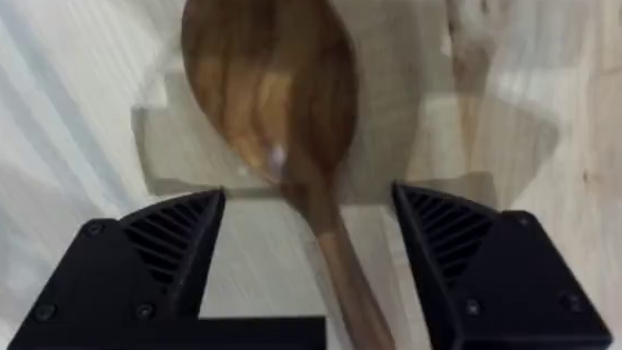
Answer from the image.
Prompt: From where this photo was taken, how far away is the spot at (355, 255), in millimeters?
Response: That's 227 mm.

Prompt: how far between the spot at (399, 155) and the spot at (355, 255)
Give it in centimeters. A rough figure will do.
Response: ~6 cm

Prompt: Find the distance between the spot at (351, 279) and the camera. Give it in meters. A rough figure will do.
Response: About 0.23 m.

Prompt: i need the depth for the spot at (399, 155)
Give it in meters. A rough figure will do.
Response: Roughly 0.20 m from the viewpoint.

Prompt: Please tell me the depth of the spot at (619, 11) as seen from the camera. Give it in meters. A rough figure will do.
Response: The depth is 0.17 m.

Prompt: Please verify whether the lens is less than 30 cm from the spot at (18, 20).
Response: Yes

